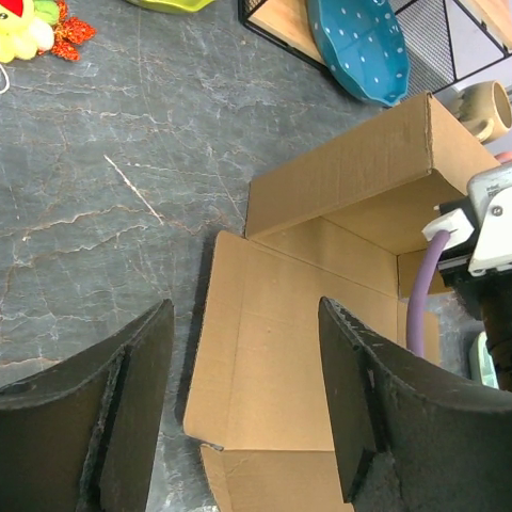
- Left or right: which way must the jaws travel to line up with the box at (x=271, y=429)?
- Right.
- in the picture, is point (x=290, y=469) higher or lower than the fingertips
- Lower.
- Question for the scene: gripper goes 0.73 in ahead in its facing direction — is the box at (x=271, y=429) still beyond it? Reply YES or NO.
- YES.
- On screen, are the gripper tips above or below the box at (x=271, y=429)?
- Above.
